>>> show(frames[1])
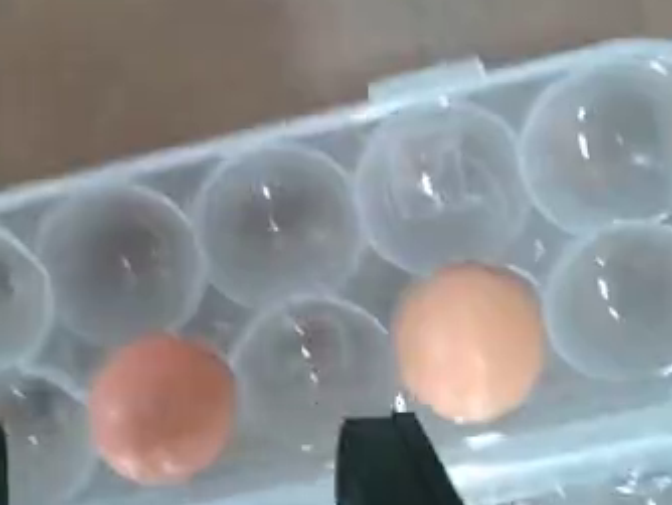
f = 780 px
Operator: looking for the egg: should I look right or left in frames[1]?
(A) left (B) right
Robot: B
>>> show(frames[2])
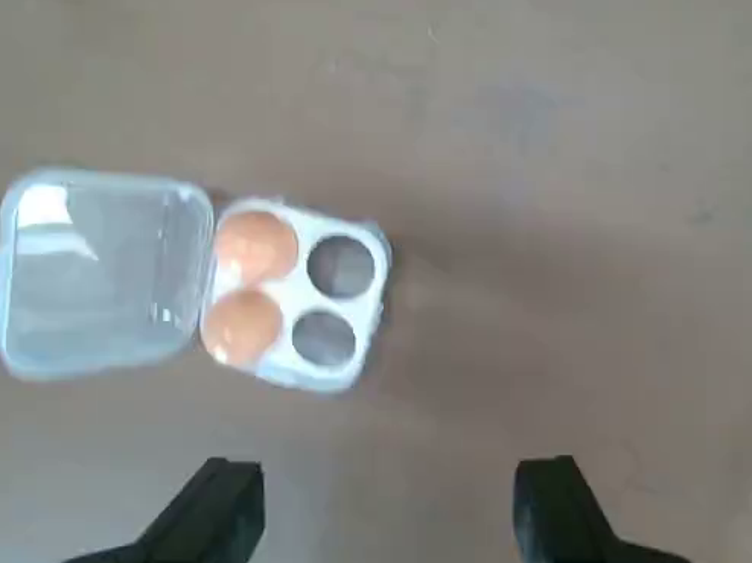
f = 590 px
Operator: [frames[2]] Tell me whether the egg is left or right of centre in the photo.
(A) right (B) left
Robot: B
